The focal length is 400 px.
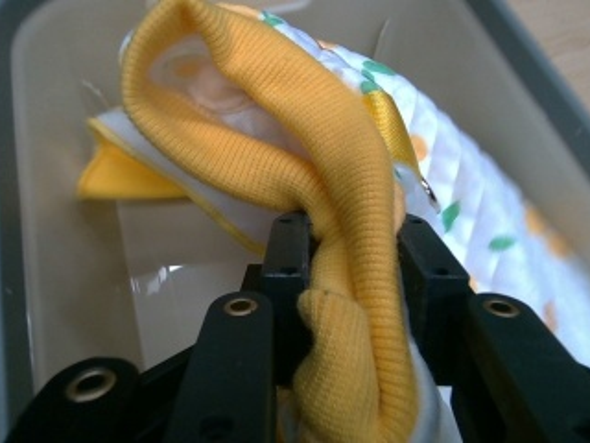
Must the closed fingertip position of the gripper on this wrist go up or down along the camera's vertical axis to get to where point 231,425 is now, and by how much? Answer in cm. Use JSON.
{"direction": "down", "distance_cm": 1.8}

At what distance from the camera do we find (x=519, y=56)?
0.501ft

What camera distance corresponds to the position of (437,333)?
78 millimetres

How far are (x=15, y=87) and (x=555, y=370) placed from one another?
0.585ft

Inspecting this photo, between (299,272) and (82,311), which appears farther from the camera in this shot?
(82,311)

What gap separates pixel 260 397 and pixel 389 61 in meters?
0.226

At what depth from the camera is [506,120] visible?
16.6cm

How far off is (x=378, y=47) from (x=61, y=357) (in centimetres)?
21.4

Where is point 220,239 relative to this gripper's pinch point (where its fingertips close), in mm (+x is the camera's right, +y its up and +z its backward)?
(-51, -1, -92)

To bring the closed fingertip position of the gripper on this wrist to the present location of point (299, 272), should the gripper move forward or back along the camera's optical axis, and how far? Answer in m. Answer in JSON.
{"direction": "back", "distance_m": 0.033}

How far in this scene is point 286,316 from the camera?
7.9 cm

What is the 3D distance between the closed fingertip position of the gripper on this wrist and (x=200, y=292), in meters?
0.104

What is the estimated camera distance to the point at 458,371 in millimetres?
75

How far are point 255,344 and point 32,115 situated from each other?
5.43 inches

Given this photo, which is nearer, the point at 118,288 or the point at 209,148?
the point at 209,148

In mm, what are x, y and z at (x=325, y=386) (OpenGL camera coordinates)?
(5, -30, -71)

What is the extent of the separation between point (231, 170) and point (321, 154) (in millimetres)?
24

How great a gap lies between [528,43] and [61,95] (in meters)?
0.193

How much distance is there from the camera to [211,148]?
104 mm

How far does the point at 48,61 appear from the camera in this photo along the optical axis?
168 millimetres

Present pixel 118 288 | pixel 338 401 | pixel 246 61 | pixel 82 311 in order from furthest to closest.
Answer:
1. pixel 118 288
2. pixel 82 311
3. pixel 246 61
4. pixel 338 401

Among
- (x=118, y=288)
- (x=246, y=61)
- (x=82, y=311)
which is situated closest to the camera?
(x=246, y=61)

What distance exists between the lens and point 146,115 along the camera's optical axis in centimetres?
9.8

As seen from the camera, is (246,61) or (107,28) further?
(107,28)

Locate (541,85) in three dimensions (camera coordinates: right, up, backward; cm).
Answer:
(9.2, 5.1, -14.6)

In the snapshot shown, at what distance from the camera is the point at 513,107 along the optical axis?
0.526ft

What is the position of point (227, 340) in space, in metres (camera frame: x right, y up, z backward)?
(-0.011, -0.019, -0.064)
